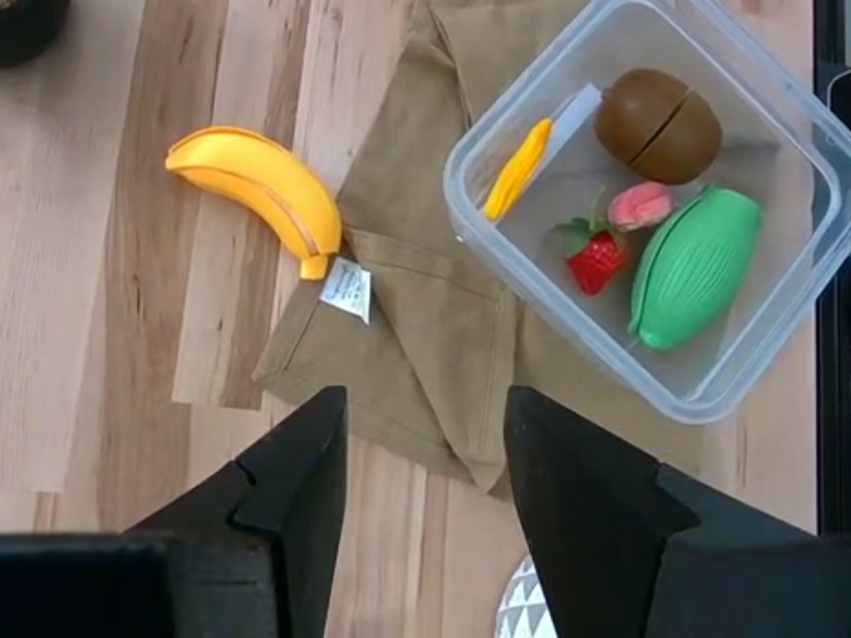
Sorting by position in the frame with the highest in the image listed first, which of the green fruit at (698, 255) or the yellow banana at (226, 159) comes first?
[A] the yellow banana
[B] the green fruit
A
If the gripper needs to reach the green fruit at (698, 255), does it go right or left from the camera's viewpoint?
[A] left
[B] right
B
If every pixel's x is replaced by the image width minus x, which side of the yellow banana does the green fruit at (698, 255) land on, right or left?
[A] left
[B] right
A
The yellow banana would end up on which side, right or left, if the picture were turned through 180°?
[A] right
[B] left
A
If a gradient fades the image to black at its bottom edge, which of the yellow banana or the green fruit at (698, 255) would be dimmed more?
[A] the green fruit
[B] the yellow banana
A
